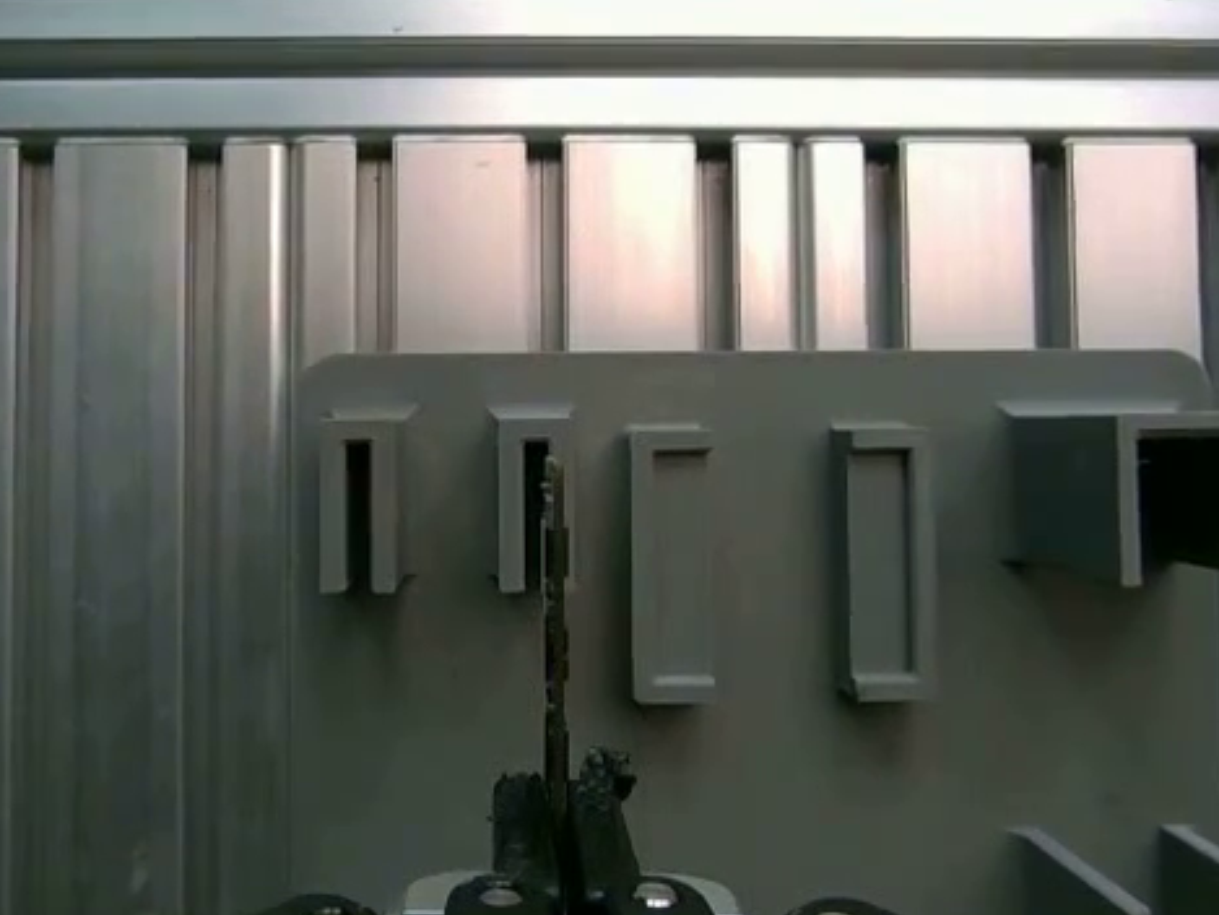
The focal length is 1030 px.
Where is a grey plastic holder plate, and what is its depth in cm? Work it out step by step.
Location: (736, 599)
Endpoints: (292, 653), (1217, 653)
Size in pixels = 1217 - 292 = 925 px
Actual size ≈ 21.0 cm
Depth = focal length * actual size / size in pixels = 1030 * 21.0 / 925 = 23.4 cm
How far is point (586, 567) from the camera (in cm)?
23.0
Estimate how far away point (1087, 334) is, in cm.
23.9
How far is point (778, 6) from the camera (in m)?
0.241
